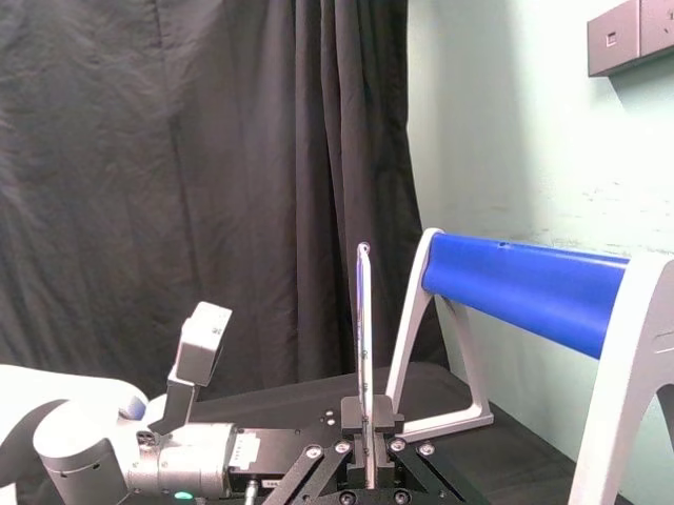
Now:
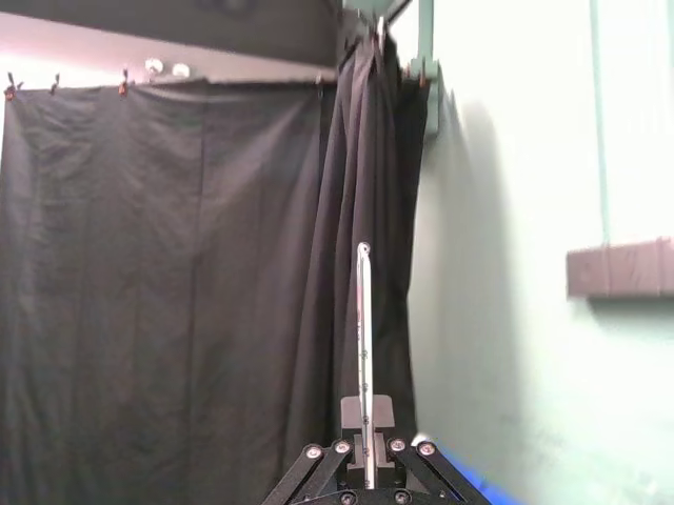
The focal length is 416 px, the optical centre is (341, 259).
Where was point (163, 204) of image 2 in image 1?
[123, 63]
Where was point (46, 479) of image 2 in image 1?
[82, 354]
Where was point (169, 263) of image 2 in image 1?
[145, 130]
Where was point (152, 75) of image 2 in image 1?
out of view
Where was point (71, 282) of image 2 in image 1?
[48, 166]
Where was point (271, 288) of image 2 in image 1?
[258, 141]
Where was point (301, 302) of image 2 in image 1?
[293, 150]
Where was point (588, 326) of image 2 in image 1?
[609, 111]
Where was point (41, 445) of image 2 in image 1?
[67, 327]
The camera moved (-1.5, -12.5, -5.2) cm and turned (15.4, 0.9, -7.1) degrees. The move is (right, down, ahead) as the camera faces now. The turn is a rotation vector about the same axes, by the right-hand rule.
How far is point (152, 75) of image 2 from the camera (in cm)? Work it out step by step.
In image 1: out of view, so can't triangulate
Depth by eye ≈ 153.4 cm
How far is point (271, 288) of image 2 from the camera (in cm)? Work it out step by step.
In image 1: (258, 141)
Lens distortion: small
With the camera's turn undone = (258, 141) rotated by (-15.4, -0.9, 7.1) degrees = (263, 246)
Disparity in y = 246 - 288 = -42 px
Pixels from centre = 246 - 259 = -13 px
Depth = (focal length × move down - pixels from centre × move ahead) / disparity = (416 × (-12.5) - (-13) × (-5.2)) / (-42) = (-5200 - 67.6) / (-42) = -5267.6 / (-42) = 125.4 cm
